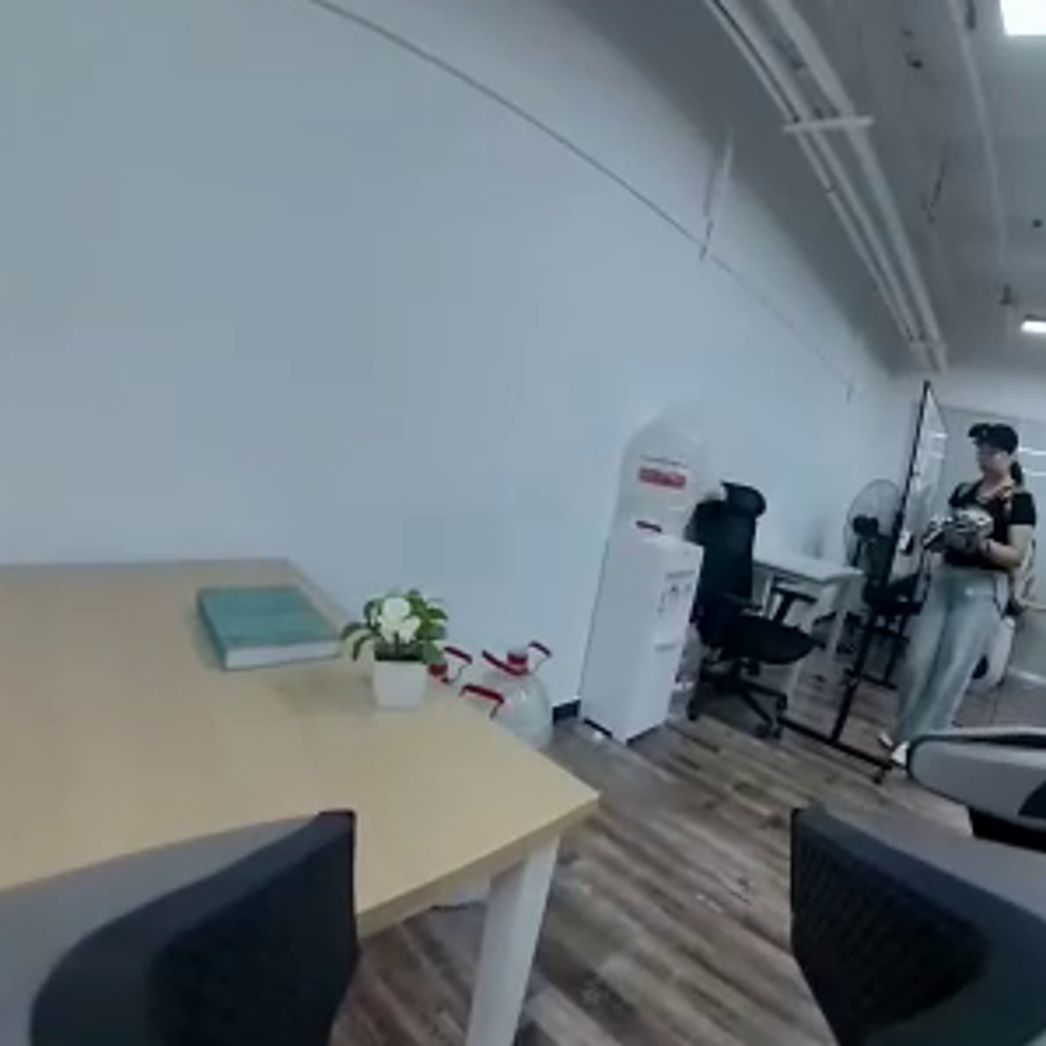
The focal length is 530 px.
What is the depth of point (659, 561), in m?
2.000
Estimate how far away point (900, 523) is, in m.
2.033
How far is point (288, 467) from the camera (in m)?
1.159
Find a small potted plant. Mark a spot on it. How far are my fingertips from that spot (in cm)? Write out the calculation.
Where the fingertips would meet: pixel (614, 819), depth ≈ 11.0 cm
Small potted plant: pixel (404, 627), depth ≈ 58.9 cm
Forward = object depth - fingertip depth = 58.9 - 11.0 = 47.9 cm
Right of the fingertips ≈ -20.8 cm
Down from the fingertips ≈ 0.6 cm
Total distance = √(forward² + right² + down²) = √(47.9² + (-20.8)² + 0.6²) = 52.2 cm
